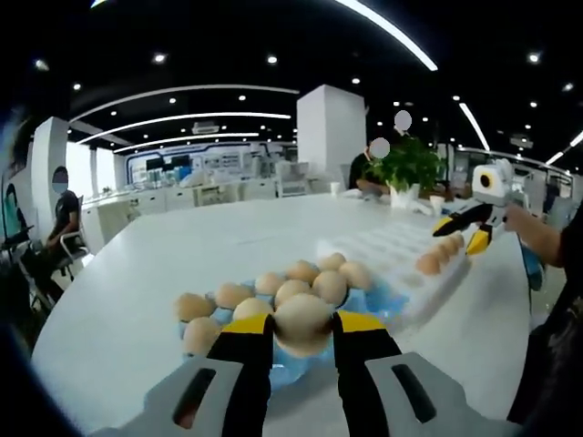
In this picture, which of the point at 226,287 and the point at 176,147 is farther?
the point at 176,147

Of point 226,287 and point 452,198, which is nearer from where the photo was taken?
point 226,287

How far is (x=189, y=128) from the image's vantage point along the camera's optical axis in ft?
16.95

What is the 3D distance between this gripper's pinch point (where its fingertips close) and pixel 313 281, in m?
0.10

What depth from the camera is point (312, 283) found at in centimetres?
23.0

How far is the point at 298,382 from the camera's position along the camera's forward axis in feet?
0.43

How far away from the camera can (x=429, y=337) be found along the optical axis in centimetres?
16.0

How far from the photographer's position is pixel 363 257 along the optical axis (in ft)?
1.00

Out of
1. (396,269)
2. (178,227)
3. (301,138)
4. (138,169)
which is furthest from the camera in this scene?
(138,169)

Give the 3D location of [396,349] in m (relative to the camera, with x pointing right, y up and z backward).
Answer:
(0.042, -0.053, -0.061)

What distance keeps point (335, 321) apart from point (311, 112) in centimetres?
402.2

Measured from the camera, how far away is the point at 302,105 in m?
3.61

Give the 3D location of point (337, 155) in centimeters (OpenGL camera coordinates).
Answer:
(71.6, 124.2, -332.7)

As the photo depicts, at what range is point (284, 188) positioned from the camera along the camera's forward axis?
2961 millimetres

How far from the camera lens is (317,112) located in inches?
127.38

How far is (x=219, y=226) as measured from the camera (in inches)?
23.40

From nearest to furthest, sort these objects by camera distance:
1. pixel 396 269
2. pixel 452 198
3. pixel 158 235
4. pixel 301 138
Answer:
pixel 396 269 → pixel 158 235 → pixel 452 198 → pixel 301 138

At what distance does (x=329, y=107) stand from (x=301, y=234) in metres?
3.38

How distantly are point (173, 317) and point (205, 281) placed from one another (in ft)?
0.32

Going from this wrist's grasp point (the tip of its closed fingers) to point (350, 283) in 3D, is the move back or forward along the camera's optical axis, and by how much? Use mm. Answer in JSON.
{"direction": "forward", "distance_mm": 98}

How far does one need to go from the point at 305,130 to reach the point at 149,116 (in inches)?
164.29

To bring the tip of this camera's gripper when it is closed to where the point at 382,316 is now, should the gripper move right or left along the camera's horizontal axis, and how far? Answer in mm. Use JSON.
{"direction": "right", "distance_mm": 90}

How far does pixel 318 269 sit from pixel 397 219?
1.693 ft

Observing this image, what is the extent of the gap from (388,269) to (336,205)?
653 millimetres

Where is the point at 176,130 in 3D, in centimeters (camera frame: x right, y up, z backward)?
(-406.4, 309.2, -496.5)

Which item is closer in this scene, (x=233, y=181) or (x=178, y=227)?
(x=178, y=227)

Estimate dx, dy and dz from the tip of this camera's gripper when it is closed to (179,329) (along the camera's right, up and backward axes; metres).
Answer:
(-0.116, -0.055, -0.021)
